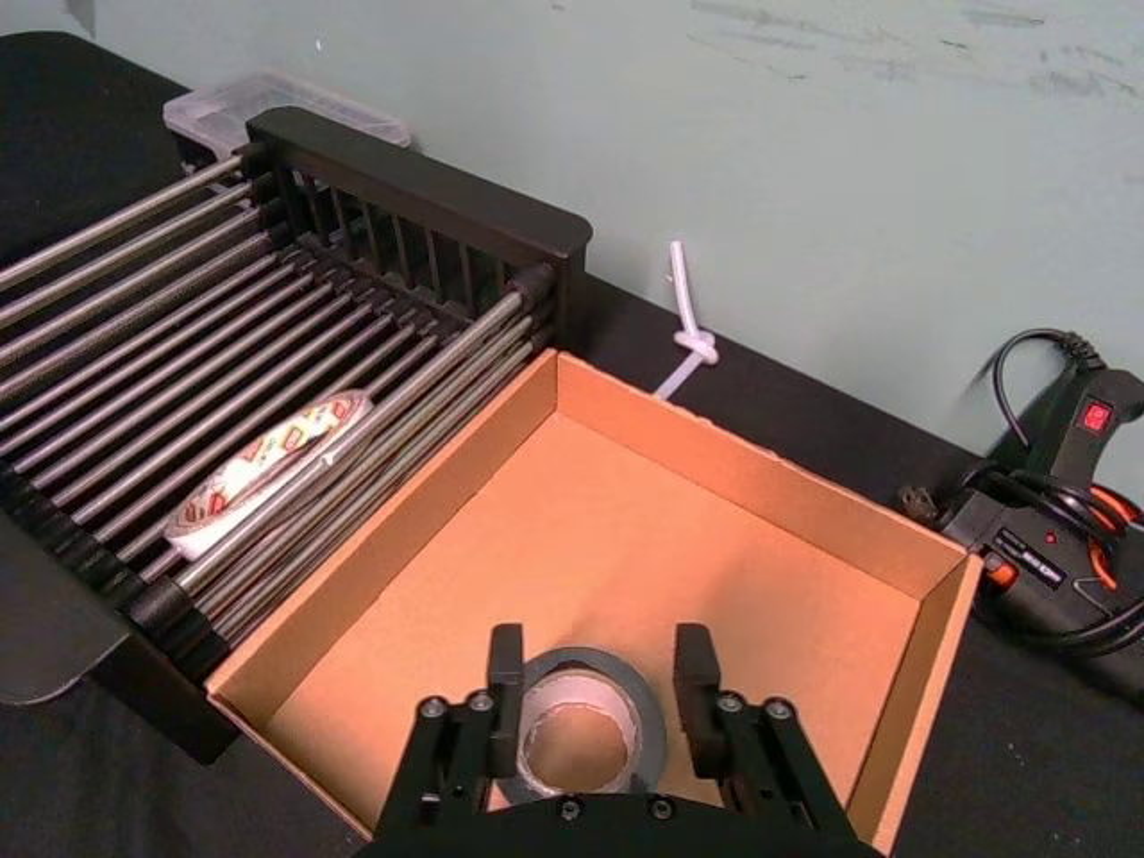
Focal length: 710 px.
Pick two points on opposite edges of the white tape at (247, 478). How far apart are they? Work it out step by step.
Physical size ≈ 9.1 cm
Opposite edges: (172, 542), (357, 390)
Size in the image = sqrt((357 - 172)^2 + (542 - 390)^2) = 239 px
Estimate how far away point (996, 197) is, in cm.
27.8
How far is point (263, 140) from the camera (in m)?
0.376
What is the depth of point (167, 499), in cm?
31.0
